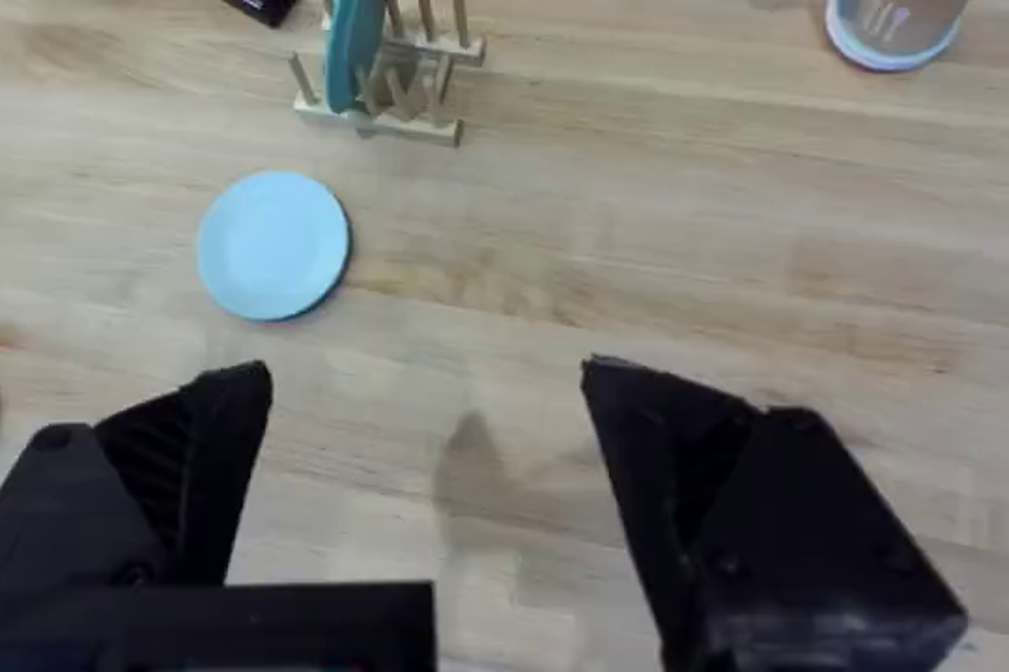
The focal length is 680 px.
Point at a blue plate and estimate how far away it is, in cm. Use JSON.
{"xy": [275, 223], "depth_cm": 50.7}
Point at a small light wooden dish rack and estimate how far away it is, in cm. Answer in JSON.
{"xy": [404, 86], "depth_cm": 52.1}
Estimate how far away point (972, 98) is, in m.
0.460
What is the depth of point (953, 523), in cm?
40.8
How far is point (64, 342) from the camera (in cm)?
51.6
